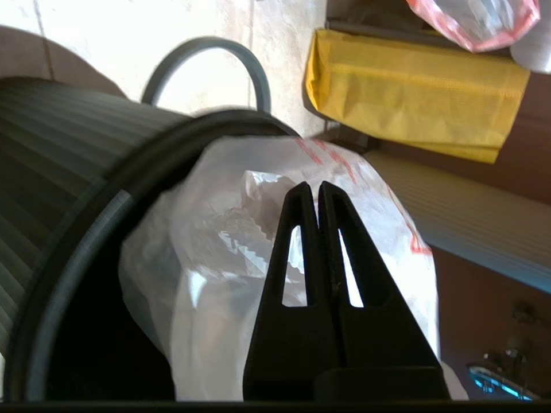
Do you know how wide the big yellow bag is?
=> It measures about 17.3 centimeters.
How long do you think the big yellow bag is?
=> Looks like 36.6 centimeters.
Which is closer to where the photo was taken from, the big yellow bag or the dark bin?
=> The dark bin, I think.
